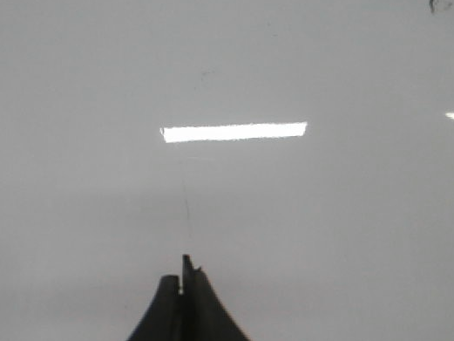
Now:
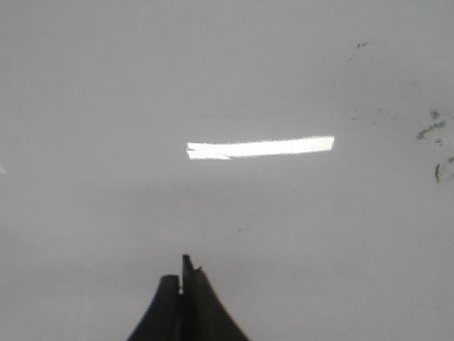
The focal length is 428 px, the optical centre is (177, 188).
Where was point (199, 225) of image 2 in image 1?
[156, 67]
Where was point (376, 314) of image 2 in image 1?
[359, 169]
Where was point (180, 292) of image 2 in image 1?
on the gripper
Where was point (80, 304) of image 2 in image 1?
[14, 167]
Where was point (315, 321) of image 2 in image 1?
[291, 179]
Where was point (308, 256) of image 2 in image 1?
[283, 103]
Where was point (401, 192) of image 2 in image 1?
[391, 23]
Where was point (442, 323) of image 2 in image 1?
[435, 178]
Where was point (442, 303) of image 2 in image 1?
[435, 154]
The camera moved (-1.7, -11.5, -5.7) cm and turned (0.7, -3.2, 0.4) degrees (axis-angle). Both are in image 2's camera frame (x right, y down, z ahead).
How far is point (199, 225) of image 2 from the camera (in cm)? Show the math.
Same point in image 1: (156, 67)
Lens distortion: small
Without the rotation = (156, 67) rotated by (-0.7, 3.2, -0.4) degrees = (179, 73)
Parallax in y = 73 − 225 = -152 px
Pixels from centre = 73 − 188 = -115 px
Depth = (focal length × move down − pixels from centre × move ahead) ÷ parallax = (428 × (-11.5) − (-115) × (-5.7)) ÷ (-152) = (-4922 − 655.5) ÷ (-152) = -5577.5 ÷ (-152) = 36.7 cm
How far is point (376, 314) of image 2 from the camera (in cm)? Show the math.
Same point in image 1: (359, 169)
Lens distortion: small
Without the rotation = (359, 169) rotated by (-0.7, 3.2, -0.4) degrees = (388, 172)
Parallax in y = 172 − 314 = -142 px
Pixels from centre = 172 − 188 = -16 px
Depth = (focal length × move down − pixels from centre × move ahead) ÷ parallax = (428 × (-11.5) − (-16) × (-5.7)) ÷ (-142) = (-4922 − 91.2) ÷ (-142) = -5013.2 ÷ (-142) = 35.3 cm
